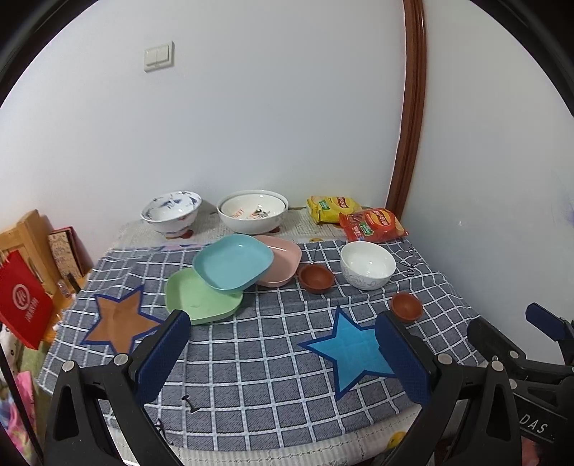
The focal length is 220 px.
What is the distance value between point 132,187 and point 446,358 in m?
0.792

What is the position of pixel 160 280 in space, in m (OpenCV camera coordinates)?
(-0.266, 0.067, 0.423)

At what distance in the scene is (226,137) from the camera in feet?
1.859

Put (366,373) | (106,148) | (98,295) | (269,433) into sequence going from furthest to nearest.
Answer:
1. (106,148)
2. (98,295)
3. (366,373)
4. (269,433)

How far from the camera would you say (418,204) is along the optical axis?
67.3 cm

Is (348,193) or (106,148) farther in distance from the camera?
(348,193)

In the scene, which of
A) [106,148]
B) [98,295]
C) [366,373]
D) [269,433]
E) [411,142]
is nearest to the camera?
[269,433]

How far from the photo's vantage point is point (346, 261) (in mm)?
459

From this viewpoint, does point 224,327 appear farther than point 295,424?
Yes

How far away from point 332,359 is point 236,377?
0.495 ft

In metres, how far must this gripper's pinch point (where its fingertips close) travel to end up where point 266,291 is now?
0.305

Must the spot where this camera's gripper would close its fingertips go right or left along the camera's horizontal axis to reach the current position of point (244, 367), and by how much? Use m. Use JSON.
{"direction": "left", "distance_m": 0.059}

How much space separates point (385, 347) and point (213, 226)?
1.946 ft

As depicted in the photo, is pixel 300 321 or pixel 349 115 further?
pixel 349 115

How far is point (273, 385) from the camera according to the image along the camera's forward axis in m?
0.277

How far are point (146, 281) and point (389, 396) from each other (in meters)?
0.514

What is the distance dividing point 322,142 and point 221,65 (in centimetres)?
39.2

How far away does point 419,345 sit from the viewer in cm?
7.4

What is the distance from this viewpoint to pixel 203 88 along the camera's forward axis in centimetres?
46.0

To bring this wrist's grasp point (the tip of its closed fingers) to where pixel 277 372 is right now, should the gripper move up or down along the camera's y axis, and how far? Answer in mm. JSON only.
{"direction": "down", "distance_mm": 149}

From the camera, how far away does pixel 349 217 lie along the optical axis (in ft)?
1.873

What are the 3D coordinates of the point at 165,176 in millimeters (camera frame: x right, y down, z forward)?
(-364, -225, 589)

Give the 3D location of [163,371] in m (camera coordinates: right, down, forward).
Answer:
(-0.051, 0.052, 0.073)

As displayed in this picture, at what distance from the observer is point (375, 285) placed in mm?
404

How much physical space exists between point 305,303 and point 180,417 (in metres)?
0.286

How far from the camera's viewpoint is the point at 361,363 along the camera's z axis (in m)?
0.307

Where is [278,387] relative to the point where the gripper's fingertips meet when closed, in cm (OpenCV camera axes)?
(-0.7, 16.4, 14.4)
